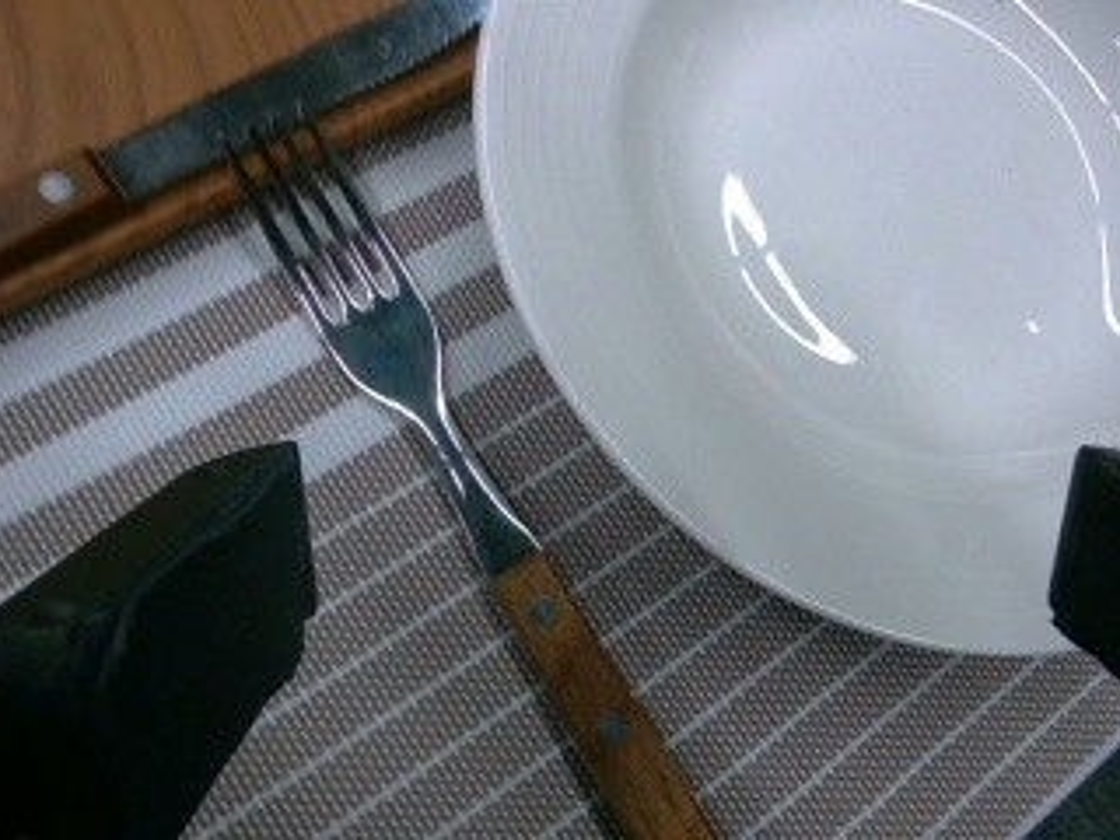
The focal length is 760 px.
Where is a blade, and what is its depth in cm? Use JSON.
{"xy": [369, 54], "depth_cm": 17.2}
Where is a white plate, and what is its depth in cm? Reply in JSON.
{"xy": [925, 243], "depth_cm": 18.9}
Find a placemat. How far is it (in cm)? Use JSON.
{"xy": [845, 733], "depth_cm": 17.0}
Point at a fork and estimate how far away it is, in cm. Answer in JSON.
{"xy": [362, 302], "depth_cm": 16.8}
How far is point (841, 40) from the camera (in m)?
0.192
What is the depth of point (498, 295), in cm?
17.5
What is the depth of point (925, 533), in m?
0.151
